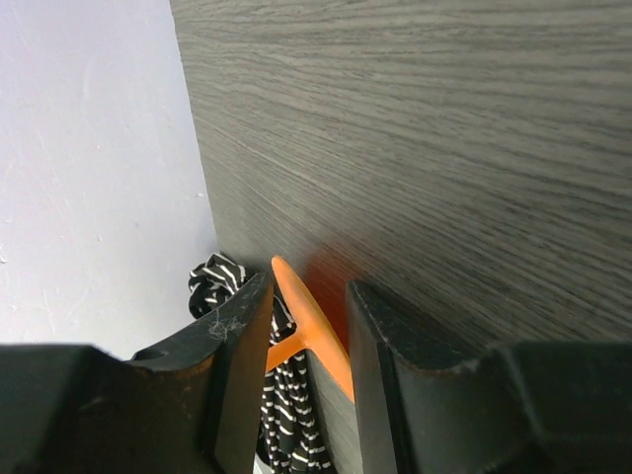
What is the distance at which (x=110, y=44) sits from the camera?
0.916 feet

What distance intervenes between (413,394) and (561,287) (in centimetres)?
4.5

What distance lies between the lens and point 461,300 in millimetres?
106

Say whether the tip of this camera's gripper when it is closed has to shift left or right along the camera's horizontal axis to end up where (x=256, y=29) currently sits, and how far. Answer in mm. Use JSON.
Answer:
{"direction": "left", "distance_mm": 22}

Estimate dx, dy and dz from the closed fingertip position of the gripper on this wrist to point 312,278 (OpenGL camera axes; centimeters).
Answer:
(0.1, -0.2, -3.7)

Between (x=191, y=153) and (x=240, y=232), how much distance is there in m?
0.123

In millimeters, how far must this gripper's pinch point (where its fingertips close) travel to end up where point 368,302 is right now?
39

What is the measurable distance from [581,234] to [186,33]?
23.6cm

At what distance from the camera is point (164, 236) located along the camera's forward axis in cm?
36.2

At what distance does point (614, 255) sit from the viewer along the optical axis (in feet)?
0.226

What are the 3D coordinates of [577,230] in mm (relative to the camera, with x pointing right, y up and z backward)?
(50, 2, -73)

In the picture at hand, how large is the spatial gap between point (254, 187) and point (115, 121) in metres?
0.166

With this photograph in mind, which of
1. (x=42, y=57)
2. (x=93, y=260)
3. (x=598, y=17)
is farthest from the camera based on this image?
(x=93, y=260)

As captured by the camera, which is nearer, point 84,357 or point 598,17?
point 84,357

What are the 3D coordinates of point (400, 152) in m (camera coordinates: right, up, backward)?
(0.024, 0.024, -0.108)

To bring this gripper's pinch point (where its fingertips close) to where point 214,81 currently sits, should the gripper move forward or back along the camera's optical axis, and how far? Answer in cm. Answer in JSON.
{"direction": "forward", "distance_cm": 6.5}

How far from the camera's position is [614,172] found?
6.5 centimetres

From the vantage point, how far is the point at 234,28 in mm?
172

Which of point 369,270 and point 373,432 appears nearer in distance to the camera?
point 373,432

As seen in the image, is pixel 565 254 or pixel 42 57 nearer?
pixel 565 254

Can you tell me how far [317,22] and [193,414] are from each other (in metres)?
0.115

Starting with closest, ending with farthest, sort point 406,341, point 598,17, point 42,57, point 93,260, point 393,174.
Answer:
1. point 598,17
2. point 406,341
3. point 393,174
4. point 42,57
5. point 93,260

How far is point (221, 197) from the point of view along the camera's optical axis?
274 mm

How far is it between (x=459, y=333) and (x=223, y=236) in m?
0.225

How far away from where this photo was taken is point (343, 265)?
0.511 feet

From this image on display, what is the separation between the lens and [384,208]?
12.2 centimetres

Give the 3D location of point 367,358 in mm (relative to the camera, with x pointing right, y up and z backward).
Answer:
(13, -31, -100)
